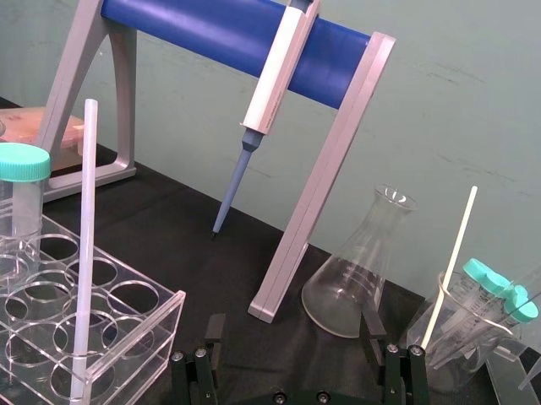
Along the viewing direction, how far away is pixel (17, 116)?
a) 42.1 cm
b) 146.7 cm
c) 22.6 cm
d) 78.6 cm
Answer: a)
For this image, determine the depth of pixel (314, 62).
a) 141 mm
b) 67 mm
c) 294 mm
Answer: c)
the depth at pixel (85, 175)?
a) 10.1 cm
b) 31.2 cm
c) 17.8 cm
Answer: c)
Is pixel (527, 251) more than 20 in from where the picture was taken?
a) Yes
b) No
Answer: a)
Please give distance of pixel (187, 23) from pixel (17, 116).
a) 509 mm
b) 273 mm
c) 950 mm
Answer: b)
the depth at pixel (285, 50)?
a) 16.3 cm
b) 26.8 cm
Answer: b)
